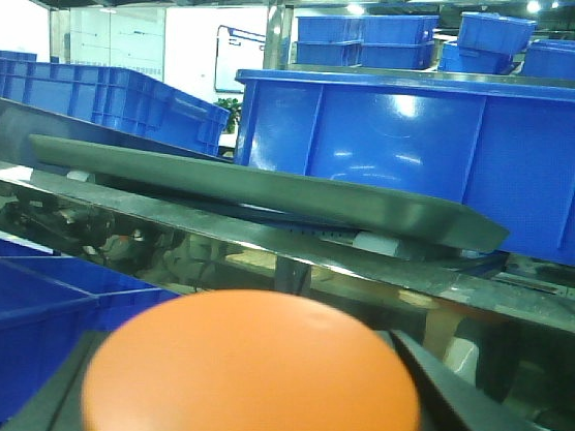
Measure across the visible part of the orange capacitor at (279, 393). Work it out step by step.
Real span ≈ 5.0 cm
Opposite edges: (82, 393), (417, 393)
Apparent span = 417 - 82 = 335 px
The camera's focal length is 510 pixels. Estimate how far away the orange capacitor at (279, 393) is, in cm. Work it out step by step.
Depth = focal length * real span / apparent span = 510 * 5.0 / 335 = 7.6 cm
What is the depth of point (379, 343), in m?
0.09
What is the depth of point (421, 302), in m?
0.21
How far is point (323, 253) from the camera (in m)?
0.26
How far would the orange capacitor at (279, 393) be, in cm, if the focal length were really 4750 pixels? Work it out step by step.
Depth = focal length * real span / apparent span = 4750 * 5.0 / 335 = 70.9 cm
